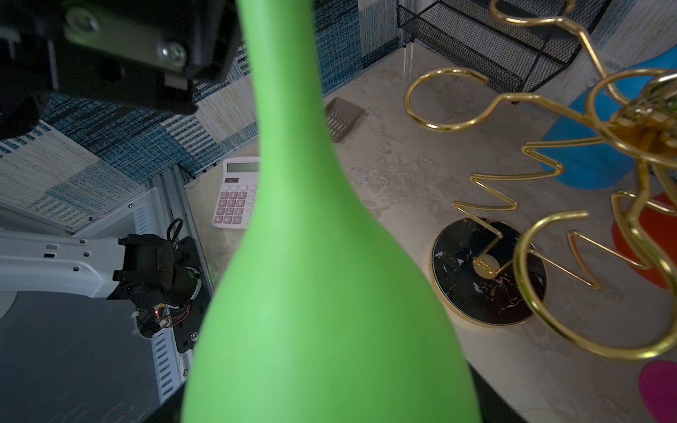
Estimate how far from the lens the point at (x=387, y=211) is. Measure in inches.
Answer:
17.6 inches
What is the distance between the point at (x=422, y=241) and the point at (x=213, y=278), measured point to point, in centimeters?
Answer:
39.2 centimeters
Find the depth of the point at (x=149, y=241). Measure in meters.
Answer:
0.355 meters
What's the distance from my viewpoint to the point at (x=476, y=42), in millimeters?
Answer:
521 millimeters
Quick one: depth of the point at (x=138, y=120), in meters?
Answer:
0.507 meters
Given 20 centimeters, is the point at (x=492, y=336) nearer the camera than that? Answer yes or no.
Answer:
No
